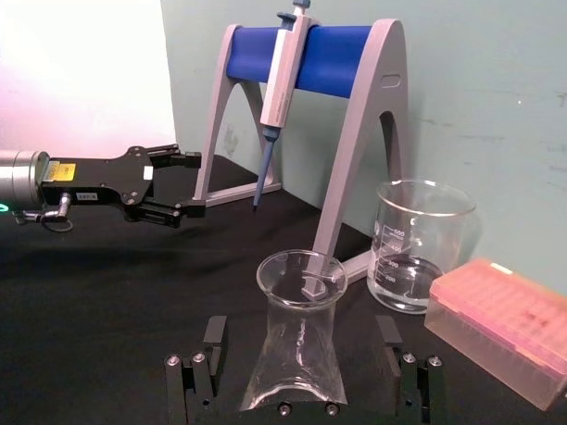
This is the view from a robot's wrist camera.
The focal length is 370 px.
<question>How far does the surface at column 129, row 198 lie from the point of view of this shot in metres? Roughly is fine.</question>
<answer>0.34</answer>
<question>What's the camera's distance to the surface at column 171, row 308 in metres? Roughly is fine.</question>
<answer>0.37</answer>
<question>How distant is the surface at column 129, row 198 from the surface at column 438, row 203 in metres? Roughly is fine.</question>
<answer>0.31</answer>
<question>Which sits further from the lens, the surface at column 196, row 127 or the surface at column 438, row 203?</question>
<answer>surface at column 196, row 127</answer>
